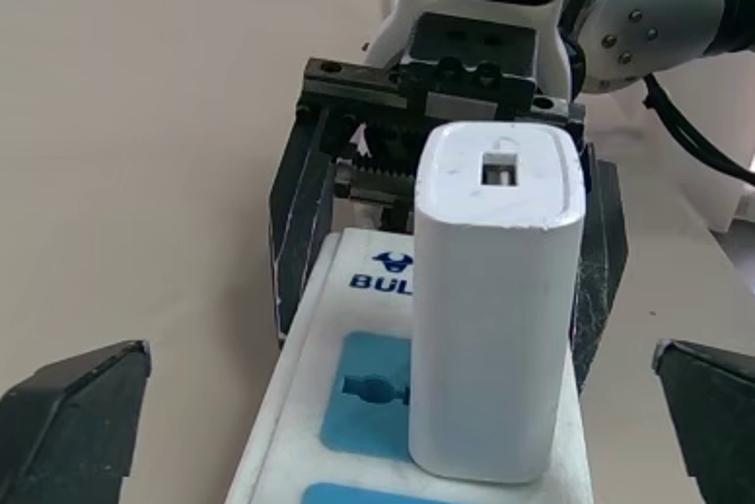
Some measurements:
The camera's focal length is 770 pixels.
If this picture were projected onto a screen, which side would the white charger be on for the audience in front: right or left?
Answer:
Right
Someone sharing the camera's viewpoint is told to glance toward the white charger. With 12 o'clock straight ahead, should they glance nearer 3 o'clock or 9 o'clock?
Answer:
3 o'clock
